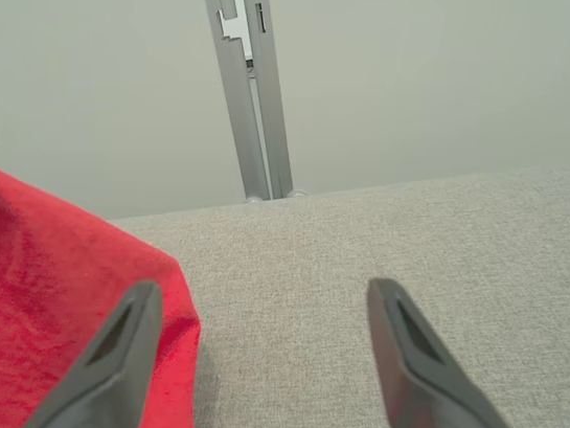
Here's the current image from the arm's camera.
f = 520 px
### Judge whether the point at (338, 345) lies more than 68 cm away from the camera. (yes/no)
No

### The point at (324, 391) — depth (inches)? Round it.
10 in

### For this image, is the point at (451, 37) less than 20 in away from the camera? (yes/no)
No

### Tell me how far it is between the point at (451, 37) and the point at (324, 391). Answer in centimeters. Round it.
57 cm

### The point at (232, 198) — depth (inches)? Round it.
31 in

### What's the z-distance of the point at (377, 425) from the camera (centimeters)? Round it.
23 cm

